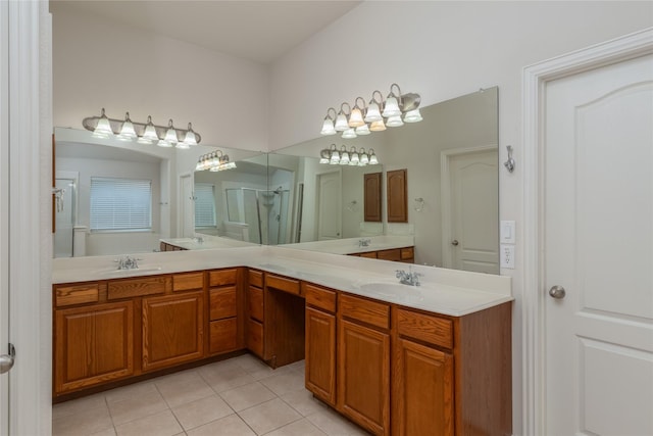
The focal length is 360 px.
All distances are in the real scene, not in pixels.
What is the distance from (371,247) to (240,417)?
147 cm

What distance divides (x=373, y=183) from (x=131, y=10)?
7.94 feet

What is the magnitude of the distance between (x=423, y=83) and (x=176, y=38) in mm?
2418

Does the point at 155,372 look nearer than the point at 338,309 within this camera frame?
No

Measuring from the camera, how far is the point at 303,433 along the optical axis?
2.15 m

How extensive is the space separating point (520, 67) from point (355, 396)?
6.79 ft

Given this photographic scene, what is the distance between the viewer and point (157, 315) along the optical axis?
9.39ft

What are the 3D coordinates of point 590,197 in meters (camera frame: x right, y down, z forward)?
(1.29, -0.10, 1.75)

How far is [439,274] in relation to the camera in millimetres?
2289

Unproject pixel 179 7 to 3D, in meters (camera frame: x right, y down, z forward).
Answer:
(-1.19, -1.70, 2.89)

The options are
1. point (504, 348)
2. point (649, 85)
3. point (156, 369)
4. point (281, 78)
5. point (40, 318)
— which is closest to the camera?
point (40, 318)

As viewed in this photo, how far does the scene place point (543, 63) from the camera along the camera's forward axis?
1825 mm

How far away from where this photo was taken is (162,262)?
128 inches

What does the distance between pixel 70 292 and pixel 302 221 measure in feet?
6.27

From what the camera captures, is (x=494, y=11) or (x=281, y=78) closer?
(x=494, y=11)

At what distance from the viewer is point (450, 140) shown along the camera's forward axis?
7.38 ft

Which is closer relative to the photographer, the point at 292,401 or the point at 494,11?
the point at 494,11

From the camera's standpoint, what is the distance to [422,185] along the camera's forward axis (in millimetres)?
2412

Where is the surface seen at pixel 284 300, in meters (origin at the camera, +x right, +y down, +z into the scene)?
(-0.37, 0.73, 3.17)

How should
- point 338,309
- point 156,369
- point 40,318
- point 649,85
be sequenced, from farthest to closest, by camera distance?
point 156,369 > point 338,309 > point 649,85 > point 40,318

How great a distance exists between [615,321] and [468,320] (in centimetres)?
68

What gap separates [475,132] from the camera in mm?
2115

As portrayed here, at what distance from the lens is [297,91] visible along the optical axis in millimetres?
3611
